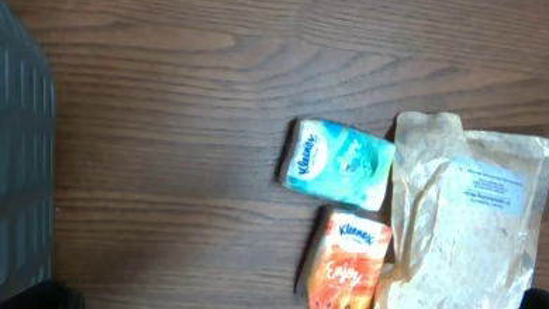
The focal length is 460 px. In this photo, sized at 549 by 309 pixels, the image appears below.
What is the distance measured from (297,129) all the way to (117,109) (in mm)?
129

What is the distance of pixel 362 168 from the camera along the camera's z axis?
32.8 centimetres

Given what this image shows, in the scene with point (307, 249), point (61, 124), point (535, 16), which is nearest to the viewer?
point (61, 124)

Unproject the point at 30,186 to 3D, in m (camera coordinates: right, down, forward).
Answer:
(-0.128, 0.017, 0.246)

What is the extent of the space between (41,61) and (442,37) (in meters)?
0.294

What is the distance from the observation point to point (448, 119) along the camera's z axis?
0.347 metres

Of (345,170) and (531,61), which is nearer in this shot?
(345,170)

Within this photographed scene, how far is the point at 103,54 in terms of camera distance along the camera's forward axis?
327mm

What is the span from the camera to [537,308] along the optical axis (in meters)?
0.086

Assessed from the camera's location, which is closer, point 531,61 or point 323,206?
point 323,206

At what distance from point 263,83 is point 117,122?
10.9cm

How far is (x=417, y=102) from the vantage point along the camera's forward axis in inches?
14.39

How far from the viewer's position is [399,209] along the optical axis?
1.107 ft

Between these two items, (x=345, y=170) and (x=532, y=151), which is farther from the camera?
(x=532, y=151)

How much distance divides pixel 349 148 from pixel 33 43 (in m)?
0.208

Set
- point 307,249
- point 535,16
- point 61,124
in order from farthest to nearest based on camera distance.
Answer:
1. point 535,16
2. point 307,249
3. point 61,124

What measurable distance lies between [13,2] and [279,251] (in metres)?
0.258

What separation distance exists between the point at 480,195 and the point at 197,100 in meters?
0.221

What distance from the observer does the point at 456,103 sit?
0.371m

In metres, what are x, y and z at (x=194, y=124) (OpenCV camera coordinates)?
(-0.058, -0.022, 0.339)

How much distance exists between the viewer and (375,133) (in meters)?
0.360

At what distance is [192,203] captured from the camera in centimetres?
34.0

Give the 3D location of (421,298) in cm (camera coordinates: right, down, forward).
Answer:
(10.8, 10.5, 33.2)
